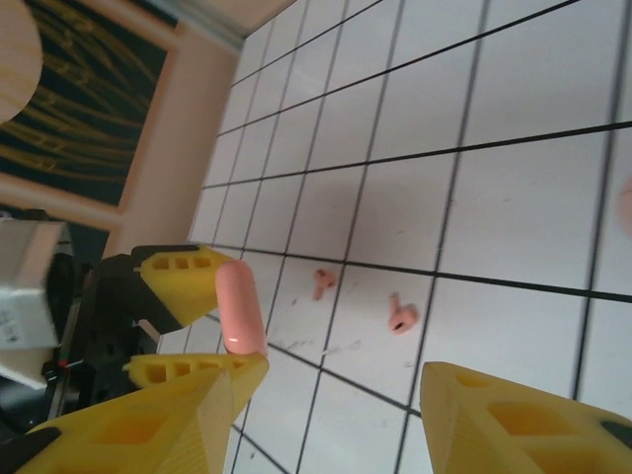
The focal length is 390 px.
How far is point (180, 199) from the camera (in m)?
0.743
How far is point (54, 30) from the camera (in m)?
0.619
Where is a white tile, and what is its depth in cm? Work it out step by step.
Pixel: (525, 197)
Endpoints: (454, 194), (593, 212)
Apparent size = sqrt((593 - 454)^2 + (212 - 194)^2) = 140 px
Physical size ≈ 9.2 cm
Distance = focal length * physical size / apparent size = 390 * 9.2 / 140 = 25.6 cm
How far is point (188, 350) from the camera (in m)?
0.576
